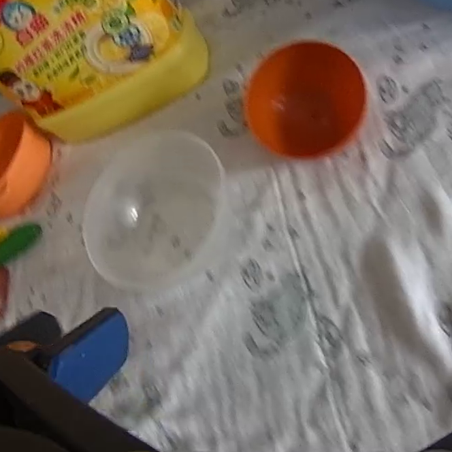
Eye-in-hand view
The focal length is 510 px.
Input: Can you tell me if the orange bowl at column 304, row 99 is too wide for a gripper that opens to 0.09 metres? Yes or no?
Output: no
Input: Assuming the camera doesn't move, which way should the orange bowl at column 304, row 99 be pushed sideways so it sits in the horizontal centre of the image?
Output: left
